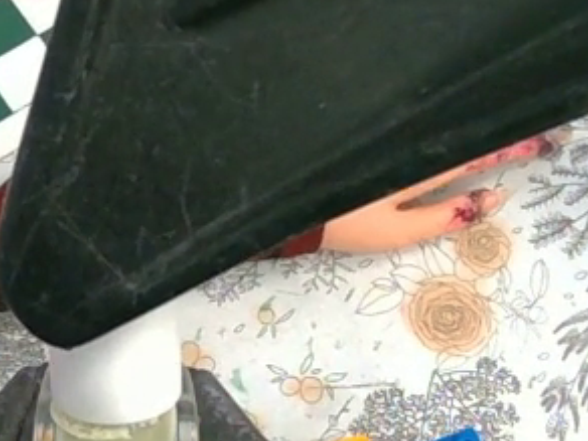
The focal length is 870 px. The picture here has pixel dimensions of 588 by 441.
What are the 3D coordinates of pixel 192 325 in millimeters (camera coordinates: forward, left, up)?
(426, 51, -52)

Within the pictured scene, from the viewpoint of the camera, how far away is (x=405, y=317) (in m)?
0.440

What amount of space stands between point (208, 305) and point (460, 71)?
0.356 m

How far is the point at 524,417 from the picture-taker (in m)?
0.425

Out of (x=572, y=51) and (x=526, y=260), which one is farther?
(x=526, y=260)

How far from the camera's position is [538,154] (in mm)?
479

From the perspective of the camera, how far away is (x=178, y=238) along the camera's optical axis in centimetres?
8.5

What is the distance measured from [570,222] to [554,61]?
1.328 ft

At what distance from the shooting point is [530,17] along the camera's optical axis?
8.3cm

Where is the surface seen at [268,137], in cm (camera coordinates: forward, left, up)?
(8.4, 0.3, 0.8)

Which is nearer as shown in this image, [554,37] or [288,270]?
[554,37]

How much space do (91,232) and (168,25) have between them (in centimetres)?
2.1

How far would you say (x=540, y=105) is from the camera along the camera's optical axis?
8.0cm

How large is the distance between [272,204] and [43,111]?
0.078 ft

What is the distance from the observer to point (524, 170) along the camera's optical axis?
0.480m

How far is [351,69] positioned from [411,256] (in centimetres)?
37.6

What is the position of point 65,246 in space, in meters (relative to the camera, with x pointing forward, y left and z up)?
(0.085, 0.023, -0.003)

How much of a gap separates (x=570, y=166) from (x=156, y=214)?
42.9 cm

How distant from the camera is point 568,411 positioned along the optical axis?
0.428 meters

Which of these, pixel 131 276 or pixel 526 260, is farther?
pixel 526 260

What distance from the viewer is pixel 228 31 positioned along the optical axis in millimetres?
80
